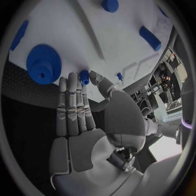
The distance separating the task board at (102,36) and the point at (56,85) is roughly 12.7 cm.
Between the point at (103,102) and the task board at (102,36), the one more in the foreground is the task board at (102,36).
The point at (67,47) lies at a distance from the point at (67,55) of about 1.1 cm.
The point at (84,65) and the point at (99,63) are 3.3 cm apart.
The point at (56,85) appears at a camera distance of 11.5 cm.
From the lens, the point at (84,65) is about 10.0 cm away.
